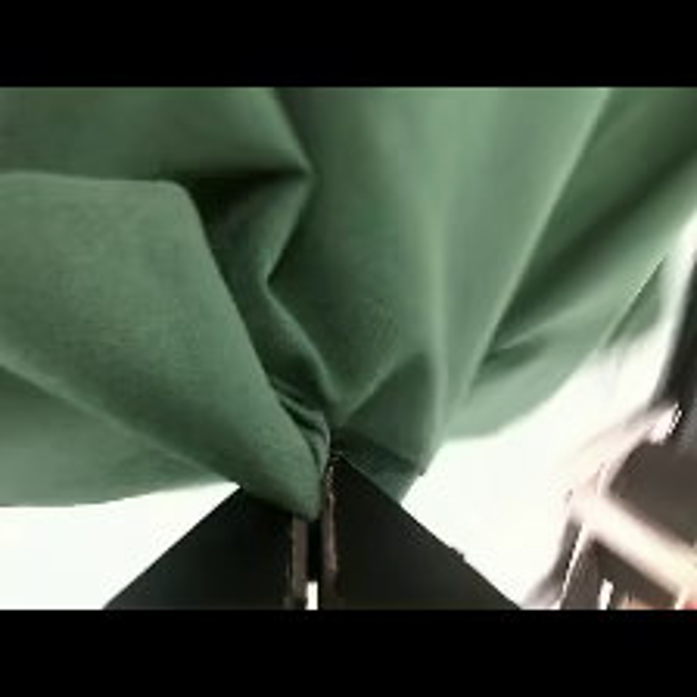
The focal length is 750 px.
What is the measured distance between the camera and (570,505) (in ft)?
1.84

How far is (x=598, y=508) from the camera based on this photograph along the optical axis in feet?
1.78

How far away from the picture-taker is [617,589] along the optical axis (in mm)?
602

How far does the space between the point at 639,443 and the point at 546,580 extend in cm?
14.1

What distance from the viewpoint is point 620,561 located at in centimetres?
57.6

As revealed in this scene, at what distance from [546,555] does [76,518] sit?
0.44 m

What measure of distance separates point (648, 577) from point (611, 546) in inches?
1.47

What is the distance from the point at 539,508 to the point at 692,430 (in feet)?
0.85

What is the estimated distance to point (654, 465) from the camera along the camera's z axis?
60.0 centimetres

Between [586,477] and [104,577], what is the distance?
0.42 meters

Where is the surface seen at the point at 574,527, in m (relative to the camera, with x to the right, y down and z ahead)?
(0.198, 0.133, 0.594)

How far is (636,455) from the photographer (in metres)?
0.61

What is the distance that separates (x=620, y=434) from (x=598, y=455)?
0.136ft

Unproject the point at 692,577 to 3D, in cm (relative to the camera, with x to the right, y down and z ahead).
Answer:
(23.7, 14.0, 48.3)

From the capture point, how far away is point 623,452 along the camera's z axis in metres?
0.60

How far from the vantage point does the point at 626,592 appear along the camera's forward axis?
590mm

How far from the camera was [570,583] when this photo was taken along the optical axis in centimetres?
61.0

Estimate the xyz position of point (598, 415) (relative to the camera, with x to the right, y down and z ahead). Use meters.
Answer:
(0.200, 0.040, 0.545)
